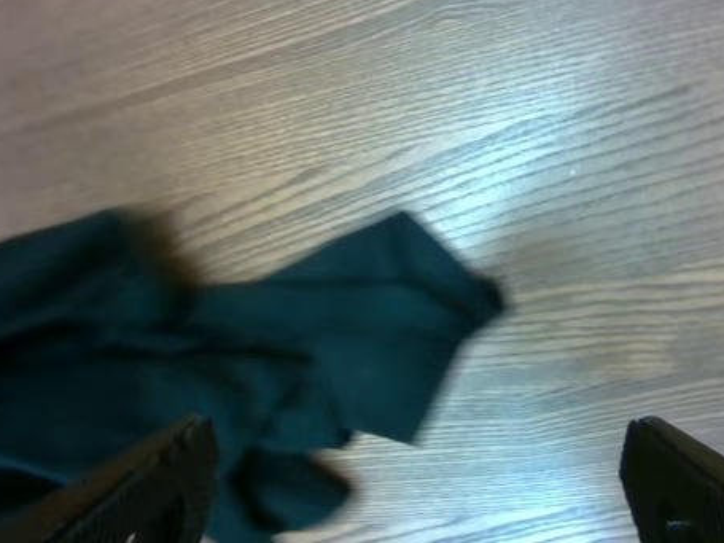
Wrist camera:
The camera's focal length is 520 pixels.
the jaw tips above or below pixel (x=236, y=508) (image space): above
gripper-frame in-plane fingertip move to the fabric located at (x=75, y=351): 0.279 meters left, 0.172 meters down
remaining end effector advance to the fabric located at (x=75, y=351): 0.270 meters
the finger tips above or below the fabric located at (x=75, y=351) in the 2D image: below
